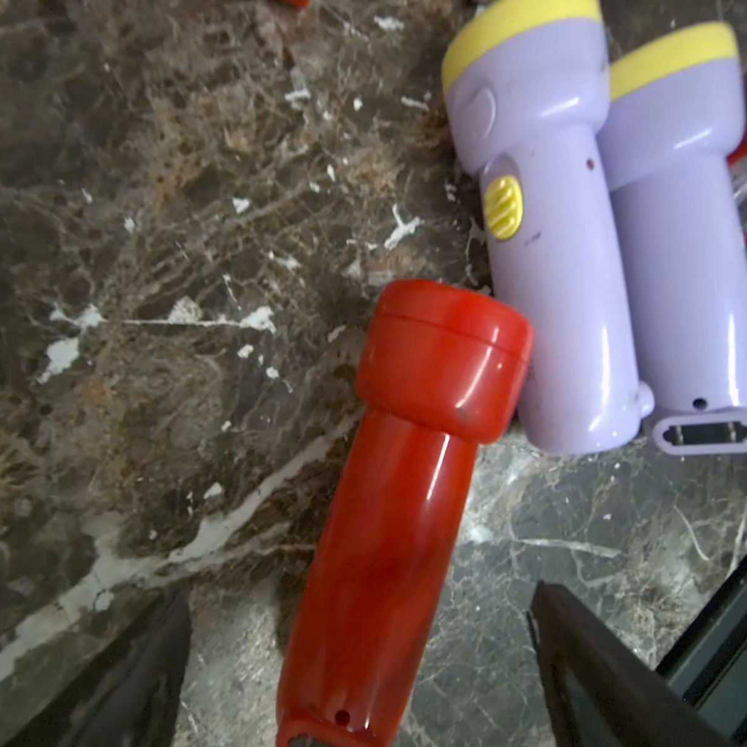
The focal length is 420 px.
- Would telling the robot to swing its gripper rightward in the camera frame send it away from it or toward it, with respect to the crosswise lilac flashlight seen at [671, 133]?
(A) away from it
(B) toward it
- B
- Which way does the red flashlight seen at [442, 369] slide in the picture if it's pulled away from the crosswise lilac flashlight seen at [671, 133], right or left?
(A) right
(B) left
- B
